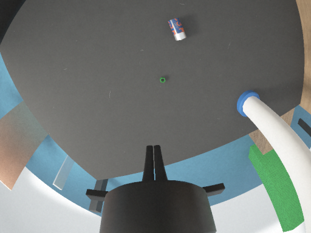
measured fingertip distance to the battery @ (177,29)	9.7 in
